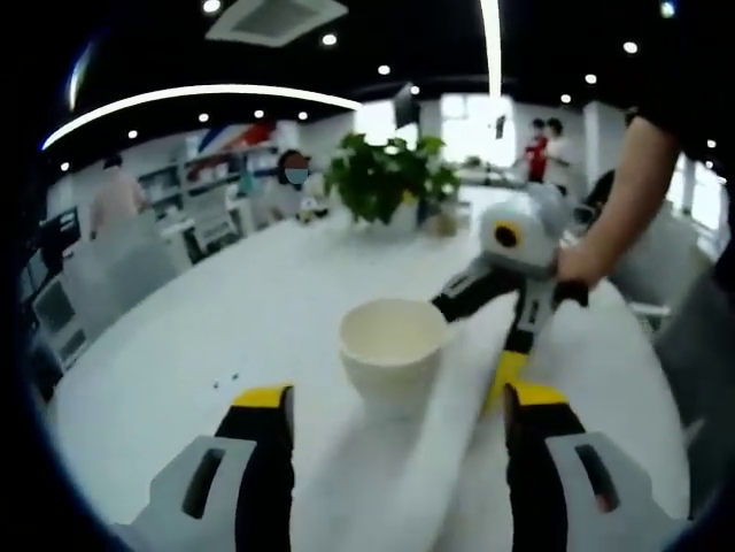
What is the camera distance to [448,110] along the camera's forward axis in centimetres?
409.7

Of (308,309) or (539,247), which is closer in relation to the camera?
(539,247)

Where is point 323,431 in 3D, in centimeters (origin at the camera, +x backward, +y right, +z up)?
(-20.1, -6.9, -14.5)

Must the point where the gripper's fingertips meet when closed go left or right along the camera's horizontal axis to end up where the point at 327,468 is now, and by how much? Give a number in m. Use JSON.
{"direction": "left", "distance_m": 0.056}

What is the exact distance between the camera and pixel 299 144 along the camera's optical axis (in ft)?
17.123

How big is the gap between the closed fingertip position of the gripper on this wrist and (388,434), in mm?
118

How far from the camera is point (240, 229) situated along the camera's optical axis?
2.301 m

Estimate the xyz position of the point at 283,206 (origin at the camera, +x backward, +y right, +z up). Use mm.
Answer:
(-1371, -691, 480)

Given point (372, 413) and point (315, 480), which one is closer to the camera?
point (315, 480)

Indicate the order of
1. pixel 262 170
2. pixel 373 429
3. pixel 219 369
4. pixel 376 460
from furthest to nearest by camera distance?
1. pixel 262 170
2. pixel 219 369
3. pixel 373 429
4. pixel 376 460

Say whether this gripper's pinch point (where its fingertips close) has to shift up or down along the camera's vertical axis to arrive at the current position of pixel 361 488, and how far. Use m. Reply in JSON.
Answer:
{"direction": "down", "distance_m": 0.120}

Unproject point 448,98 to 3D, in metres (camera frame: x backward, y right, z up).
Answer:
(-3.962, 1.149, 3.861)

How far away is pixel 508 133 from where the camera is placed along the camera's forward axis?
153.02 inches

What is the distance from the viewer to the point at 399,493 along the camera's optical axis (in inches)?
5.71

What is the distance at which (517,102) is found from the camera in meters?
3.506

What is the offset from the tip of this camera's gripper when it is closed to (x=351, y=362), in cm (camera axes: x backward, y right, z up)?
(-2.2, -2.3, 0.1)

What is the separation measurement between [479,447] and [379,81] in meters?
5.498

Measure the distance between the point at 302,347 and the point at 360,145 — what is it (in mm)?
484

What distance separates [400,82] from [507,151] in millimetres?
2556

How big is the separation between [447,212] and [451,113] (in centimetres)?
490.1

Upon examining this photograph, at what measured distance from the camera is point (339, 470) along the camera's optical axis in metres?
0.164

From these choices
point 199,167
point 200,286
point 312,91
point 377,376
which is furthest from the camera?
point 312,91

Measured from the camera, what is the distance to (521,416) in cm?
7.5

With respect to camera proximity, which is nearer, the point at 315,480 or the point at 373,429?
the point at 315,480

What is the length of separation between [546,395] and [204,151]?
5.701 metres

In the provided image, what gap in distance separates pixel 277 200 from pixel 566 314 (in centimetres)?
156.5

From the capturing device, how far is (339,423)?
21.0 centimetres
